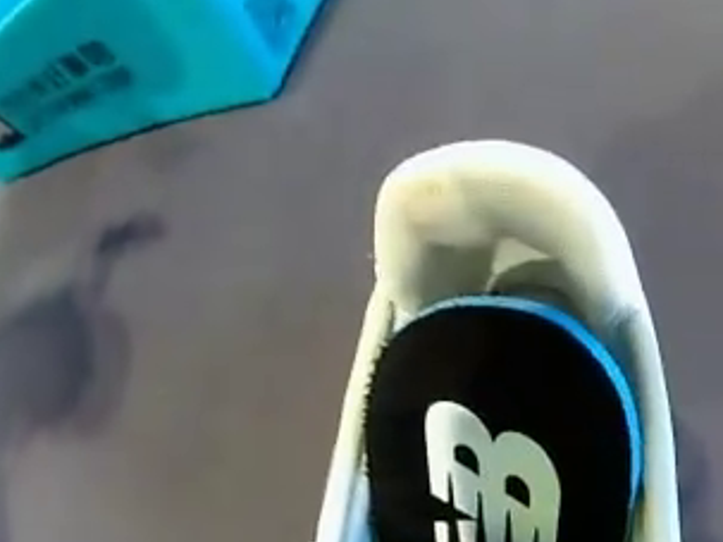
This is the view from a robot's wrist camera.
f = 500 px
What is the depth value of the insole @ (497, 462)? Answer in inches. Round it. 4 in
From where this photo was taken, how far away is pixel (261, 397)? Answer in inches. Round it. 8 in
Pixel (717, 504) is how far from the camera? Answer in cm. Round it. 13 cm
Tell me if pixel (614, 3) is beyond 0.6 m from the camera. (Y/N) N
